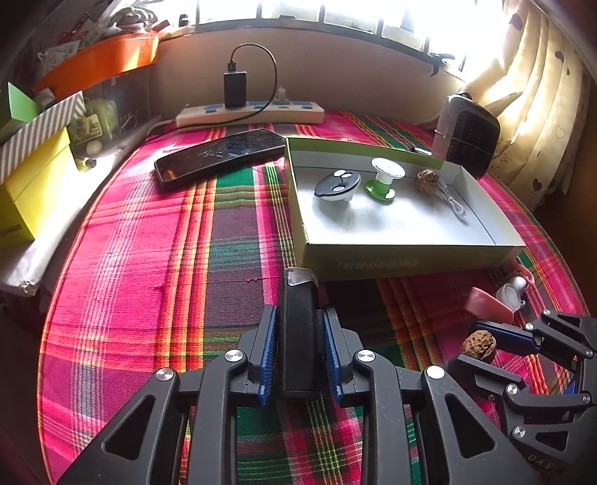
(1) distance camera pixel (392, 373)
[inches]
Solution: ~2.6 in
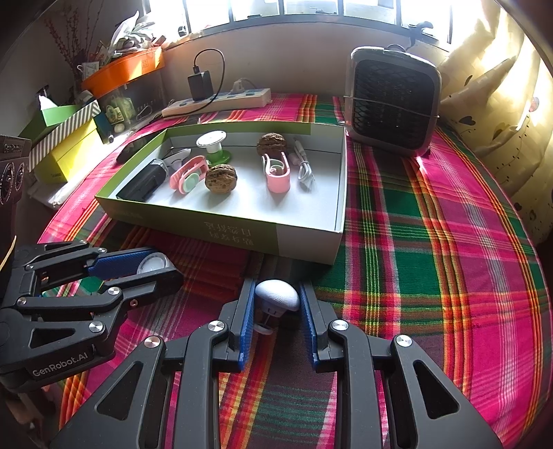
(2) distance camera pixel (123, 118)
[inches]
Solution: ~17.0 in
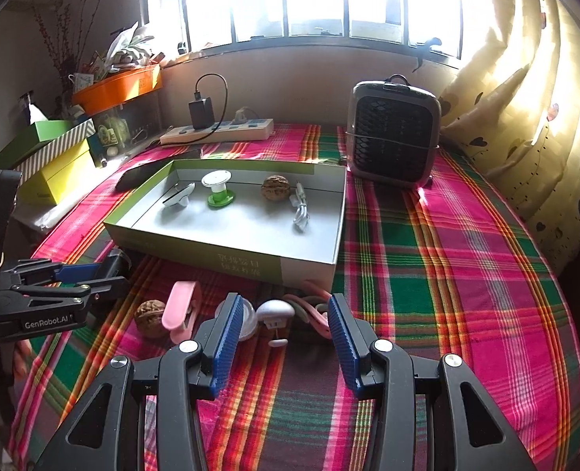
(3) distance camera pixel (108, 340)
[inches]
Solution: ~5.8 in
